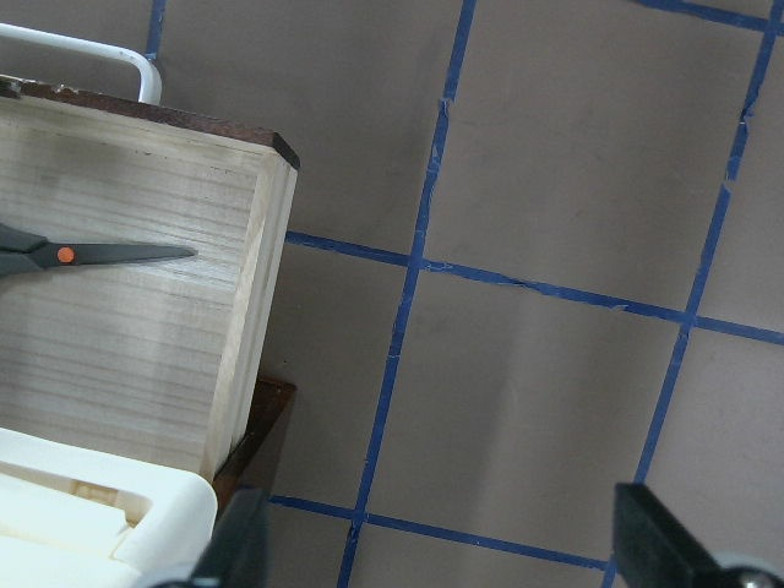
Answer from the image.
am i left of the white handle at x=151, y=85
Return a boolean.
false
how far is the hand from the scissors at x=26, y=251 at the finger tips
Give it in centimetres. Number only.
33.7
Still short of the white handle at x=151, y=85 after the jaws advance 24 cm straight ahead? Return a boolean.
false
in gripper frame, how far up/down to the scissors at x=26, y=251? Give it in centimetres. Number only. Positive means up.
6.6
